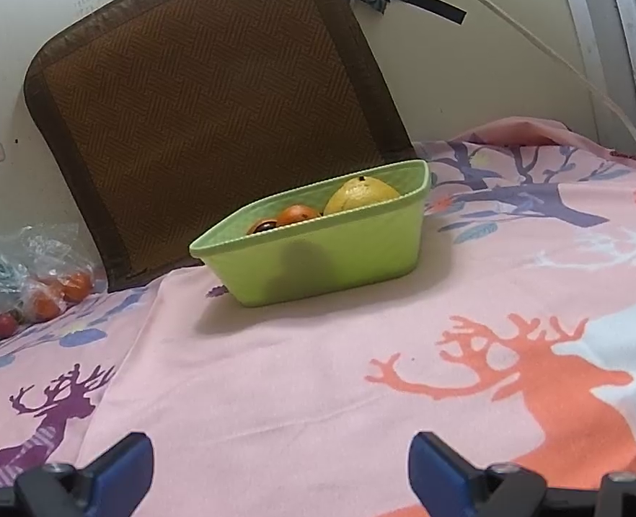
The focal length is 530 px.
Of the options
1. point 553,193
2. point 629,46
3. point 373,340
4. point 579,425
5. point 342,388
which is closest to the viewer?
point 579,425

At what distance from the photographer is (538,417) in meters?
0.182

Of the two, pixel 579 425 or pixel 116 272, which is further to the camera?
pixel 116 272

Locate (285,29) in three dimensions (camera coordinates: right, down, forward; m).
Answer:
(-0.031, -0.249, 0.547)

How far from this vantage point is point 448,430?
193 mm

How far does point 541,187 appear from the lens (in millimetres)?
415

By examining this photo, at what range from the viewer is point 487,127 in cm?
58.9

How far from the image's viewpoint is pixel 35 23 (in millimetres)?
539

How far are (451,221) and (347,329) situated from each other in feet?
0.575

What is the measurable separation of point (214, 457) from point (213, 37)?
0.469 metres

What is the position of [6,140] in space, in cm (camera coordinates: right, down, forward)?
(-38.1, -15.6, 57.6)

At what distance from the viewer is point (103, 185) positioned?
59.0 cm

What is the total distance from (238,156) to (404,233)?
0.998ft

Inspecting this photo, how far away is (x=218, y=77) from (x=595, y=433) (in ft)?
1.685

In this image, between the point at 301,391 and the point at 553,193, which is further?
the point at 553,193

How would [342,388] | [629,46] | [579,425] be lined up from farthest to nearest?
1. [629,46]
2. [342,388]
3. [579,425]

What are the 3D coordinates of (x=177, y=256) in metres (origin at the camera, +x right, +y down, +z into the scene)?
(-0.163, -0.004, 0.609)

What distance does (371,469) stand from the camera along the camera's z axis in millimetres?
187

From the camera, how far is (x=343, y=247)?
333mm

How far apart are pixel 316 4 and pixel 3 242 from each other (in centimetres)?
46.6

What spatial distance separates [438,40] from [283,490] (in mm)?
539

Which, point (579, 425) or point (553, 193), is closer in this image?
point (579, 425)

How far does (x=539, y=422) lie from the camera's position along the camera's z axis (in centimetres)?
18.0
